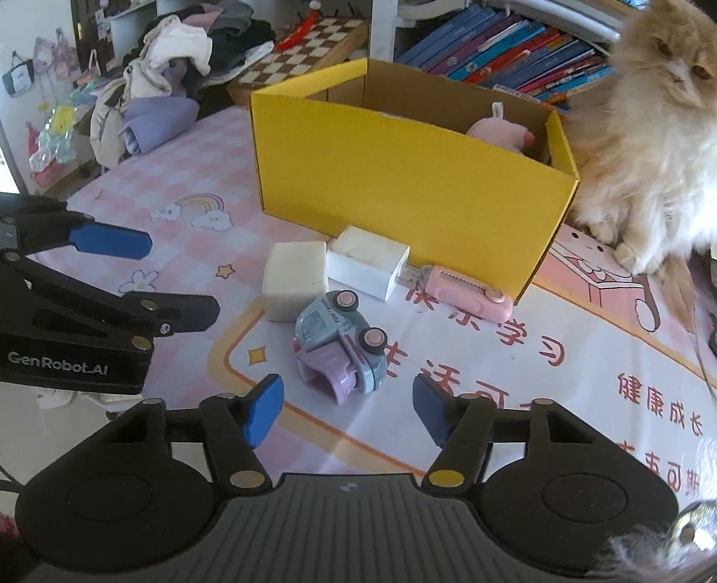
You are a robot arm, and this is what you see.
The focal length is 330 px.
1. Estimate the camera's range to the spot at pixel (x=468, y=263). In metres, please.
0.240 m.
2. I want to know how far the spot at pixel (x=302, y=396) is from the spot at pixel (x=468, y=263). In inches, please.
5.8 in.
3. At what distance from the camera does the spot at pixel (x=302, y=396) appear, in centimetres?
19.0 cm.
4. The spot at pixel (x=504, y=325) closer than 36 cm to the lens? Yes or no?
Yes.
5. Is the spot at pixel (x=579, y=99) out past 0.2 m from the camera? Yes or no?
Yes.
